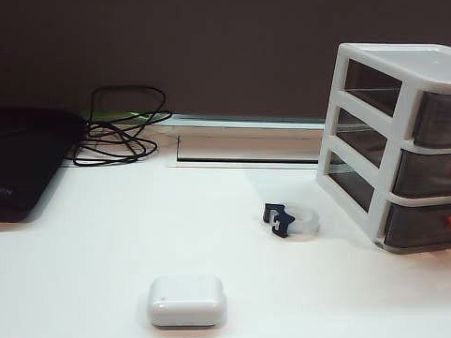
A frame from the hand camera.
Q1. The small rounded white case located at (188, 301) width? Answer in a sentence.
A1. For the small rounded white case located at (188, 301), the width is 39mm.

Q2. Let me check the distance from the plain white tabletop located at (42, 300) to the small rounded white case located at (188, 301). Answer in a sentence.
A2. In the real scene, the plain white tabletop located at (42, 300) and the small rounded white case located at (188, 301) are separated by 116mm, point to point.

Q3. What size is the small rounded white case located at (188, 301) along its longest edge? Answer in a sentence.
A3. The longest visible dimension of the small rounded white case located at (188, 301) is 56mm.

